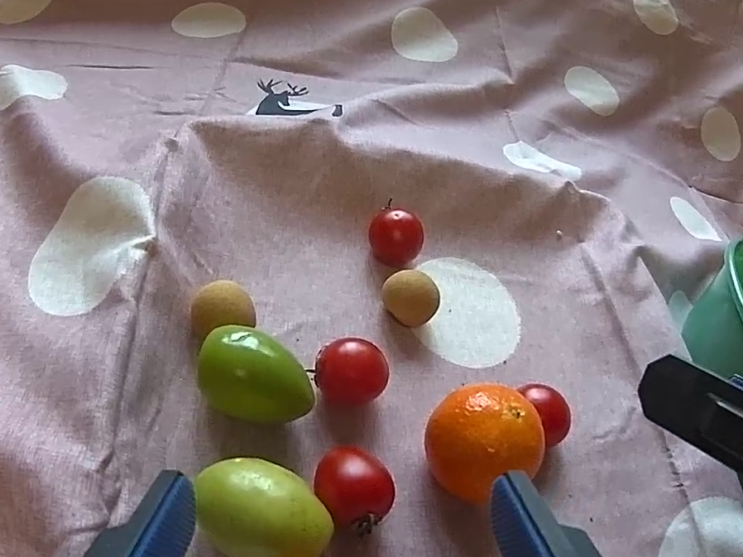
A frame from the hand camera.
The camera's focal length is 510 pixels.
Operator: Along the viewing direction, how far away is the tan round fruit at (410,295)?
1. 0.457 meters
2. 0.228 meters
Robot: 2.
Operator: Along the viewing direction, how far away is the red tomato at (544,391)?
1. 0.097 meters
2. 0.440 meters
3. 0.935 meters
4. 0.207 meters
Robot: 4.
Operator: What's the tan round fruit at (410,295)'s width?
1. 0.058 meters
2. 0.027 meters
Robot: 2.
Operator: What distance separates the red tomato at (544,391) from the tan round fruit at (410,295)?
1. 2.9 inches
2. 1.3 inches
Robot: 1.
